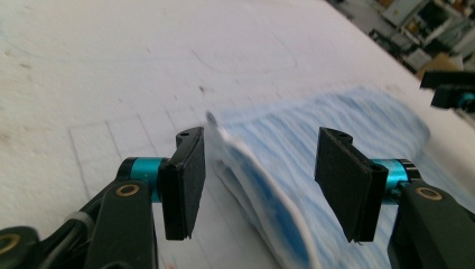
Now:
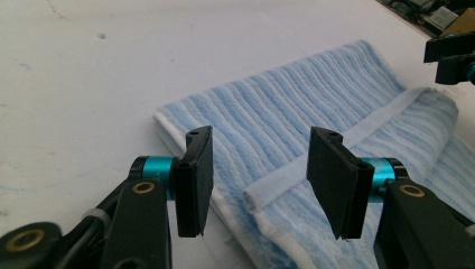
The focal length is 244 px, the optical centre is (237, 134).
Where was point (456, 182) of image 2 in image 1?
[378, 139]
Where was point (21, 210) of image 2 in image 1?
[39, 69]
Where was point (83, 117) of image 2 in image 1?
[90, 30]
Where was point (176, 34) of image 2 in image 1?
out of view
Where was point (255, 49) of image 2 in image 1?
[235, 24]
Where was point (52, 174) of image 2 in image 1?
[62, 56]
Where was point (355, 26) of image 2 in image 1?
[324, 30]
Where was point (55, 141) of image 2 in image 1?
[67, 39]
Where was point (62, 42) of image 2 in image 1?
out of view
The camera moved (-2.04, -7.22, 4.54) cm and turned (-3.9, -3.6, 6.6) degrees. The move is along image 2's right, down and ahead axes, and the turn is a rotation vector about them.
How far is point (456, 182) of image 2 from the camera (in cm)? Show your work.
Same point in image 1: (378, 139)
Lens distortion: small
With the camera's turn undone = (378, 139) rotated by (3.9, 3.6, -6.6) degrees = (398, 104)
Disparity in y = 104 − 182 = -78 px
Pixels from centre = 104 − 134 = -30 px
Depth = (focal length × move down − pixels from centre × move ahead) / disparity = (244 × (-7.22) − (-30) × 4.54) / (-78) = (-1761.68 − (-136.2)) / (-78) = -1625.48 / (-78) = 20.8 cm
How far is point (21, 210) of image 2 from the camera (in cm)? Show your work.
Same point in image 1: (39, 69)
Lens distortion: small
With the camera's turn undone = (39, 69) rotated by (3.9, 3.6, -6.6) degrees = (53, 76)
Disparity in y = 76 − 210 = -134 px
Pixels from centre = 76 − 134 = -58 px
Depth = (focal length × move down − pixels from centre × move ahead) / disparity = (244 × (-7.22) − (-58) × 4.54) / (-134) = (-1761.68 − (-263.32)) / (-134) = -1498.36 / (-134) = 11.2 cm
